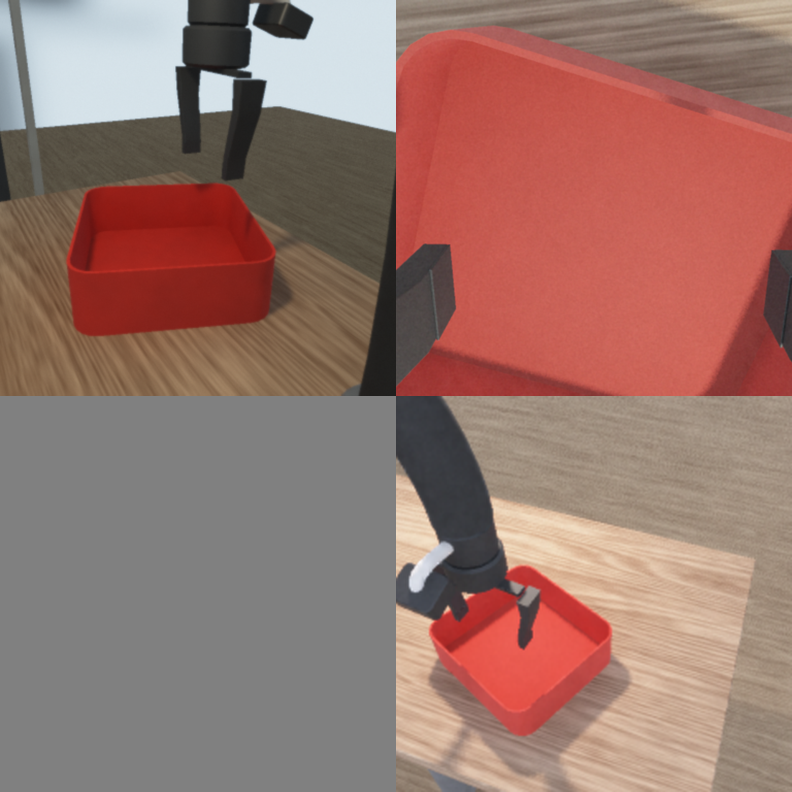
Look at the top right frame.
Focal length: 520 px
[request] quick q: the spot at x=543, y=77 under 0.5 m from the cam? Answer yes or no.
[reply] Yes.
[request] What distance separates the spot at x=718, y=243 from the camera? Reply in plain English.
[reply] The distance from the camera to the spot at x=718, y=243 is 0.286 m.
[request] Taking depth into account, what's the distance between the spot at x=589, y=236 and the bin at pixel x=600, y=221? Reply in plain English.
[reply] The estimated distance from the bin at pixel x=600, y=221 to the spot at x=589, y=236 is 0.011 m.
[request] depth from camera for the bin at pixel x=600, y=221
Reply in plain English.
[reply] The scene depth at the bin at pixel x=600, y=221 is 0.285 m.
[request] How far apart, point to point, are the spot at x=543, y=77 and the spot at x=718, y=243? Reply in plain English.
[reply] The 3D distance between the spot at x=543, y=77 and the spot at x=718, y=243 comes to 0.130 m.
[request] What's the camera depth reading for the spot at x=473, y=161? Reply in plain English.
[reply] In this image, the depth of the spot at x=473, y=161 is roughly 0.276 m.
